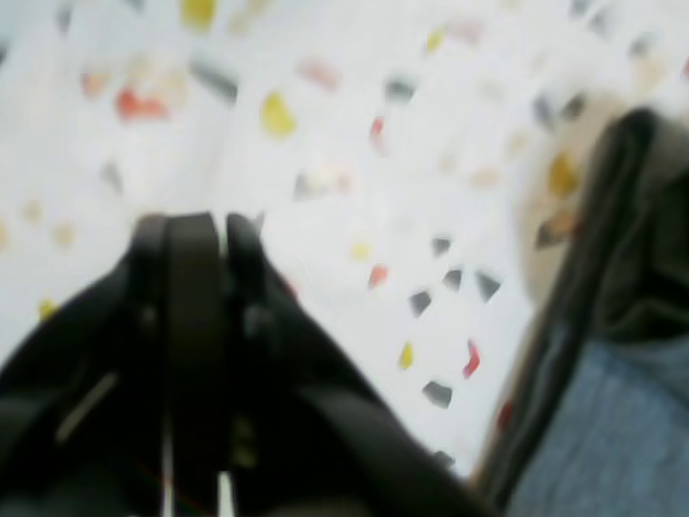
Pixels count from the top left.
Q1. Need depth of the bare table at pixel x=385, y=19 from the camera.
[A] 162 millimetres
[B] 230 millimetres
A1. B

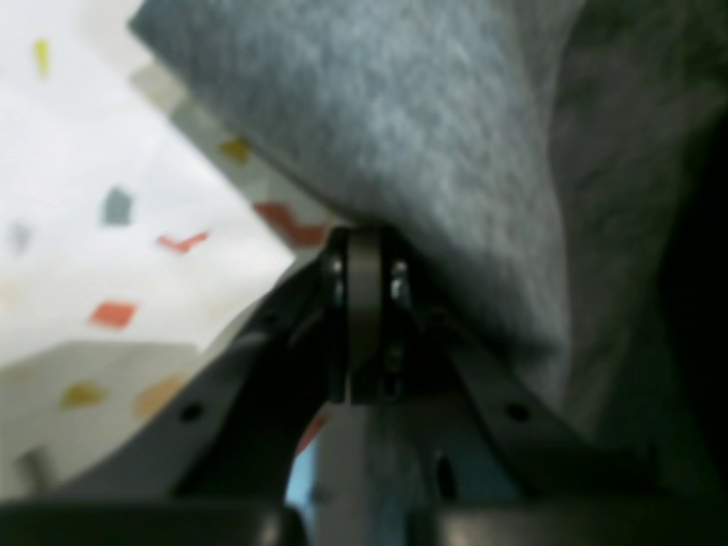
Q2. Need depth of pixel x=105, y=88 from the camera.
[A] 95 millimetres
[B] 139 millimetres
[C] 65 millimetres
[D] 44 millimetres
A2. A

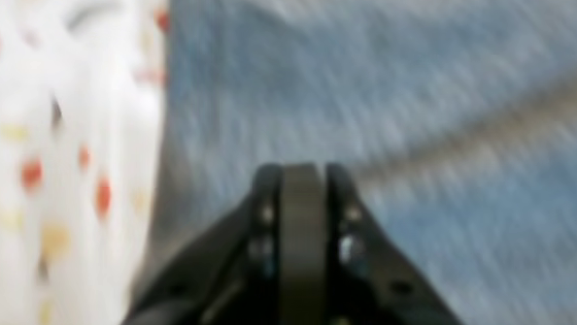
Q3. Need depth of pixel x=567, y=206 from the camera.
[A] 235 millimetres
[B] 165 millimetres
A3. B

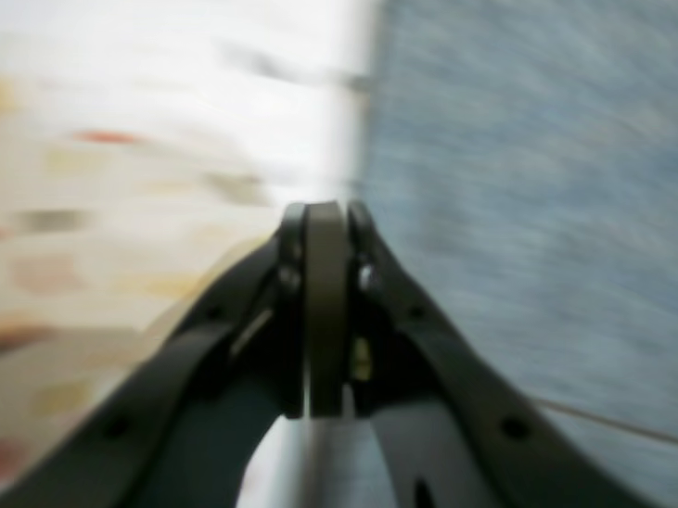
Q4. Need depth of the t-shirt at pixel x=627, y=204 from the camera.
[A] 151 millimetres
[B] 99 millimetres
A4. A

